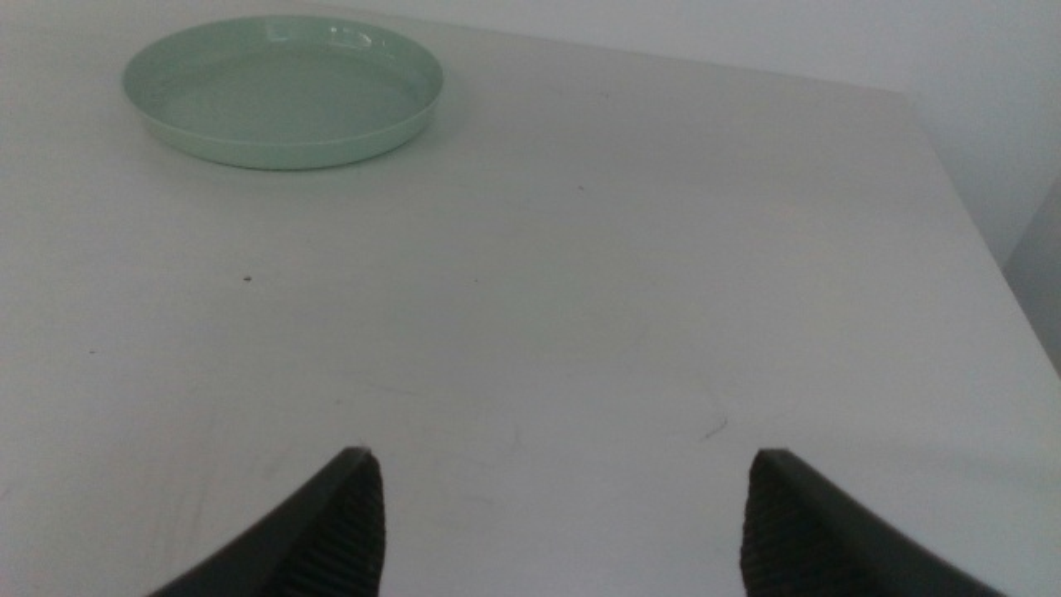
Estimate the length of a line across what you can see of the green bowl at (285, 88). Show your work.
Actual span ~ 18.0 cm
Edge pixels: (125, 92), (440, 92)
Apparent span = 440 - 125 = 315 px
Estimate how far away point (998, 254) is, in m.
0.663
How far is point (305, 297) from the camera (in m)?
0.331
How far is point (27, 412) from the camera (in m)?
0.268
